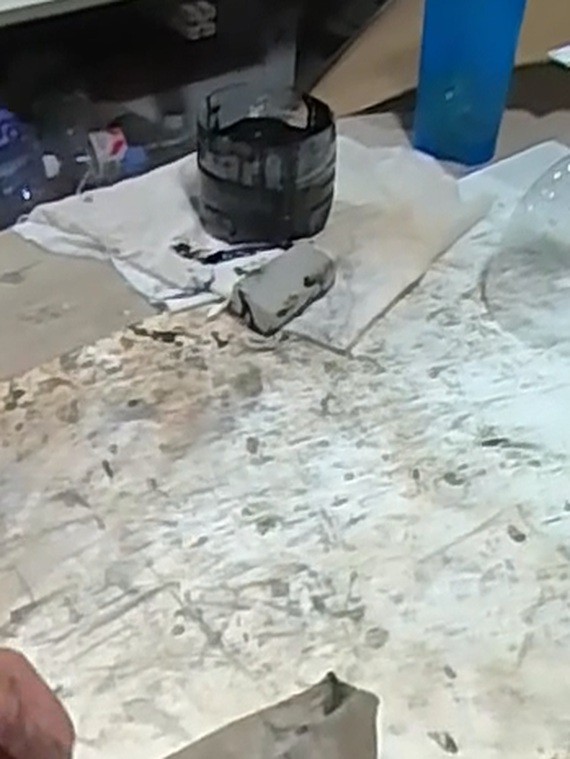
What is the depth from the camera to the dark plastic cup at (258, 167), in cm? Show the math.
Opposite edges: (266, 95), (266, 245)
Actual span across the view ≈ 11.2 cm
Span in the image = 245 - 95 = 150 px
Focal length ≈ 990 px
Distance from the camera = focal length · actual span / span in the image = 990 · 11.2 / 150 = 73.9 cm
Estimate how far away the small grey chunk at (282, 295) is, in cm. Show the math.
Opposite edges: (240, 321), (326, 252)
Actual span across the view ≈ 7.4 cm
Span in the image = √((326 - 240)² + (321 - 252)²) = 110 px
Distance from the camera = focal length · actual span / span in the image = 990 · 7.4 / 110 = 66.6 cm
